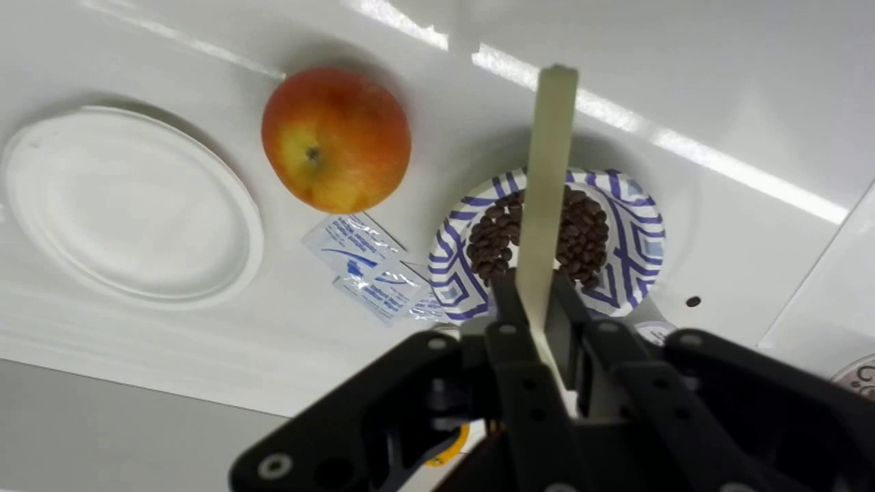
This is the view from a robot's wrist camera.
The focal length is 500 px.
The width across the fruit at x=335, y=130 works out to 8 centimeters.
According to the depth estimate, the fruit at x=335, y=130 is 24 centimeters from the camera.
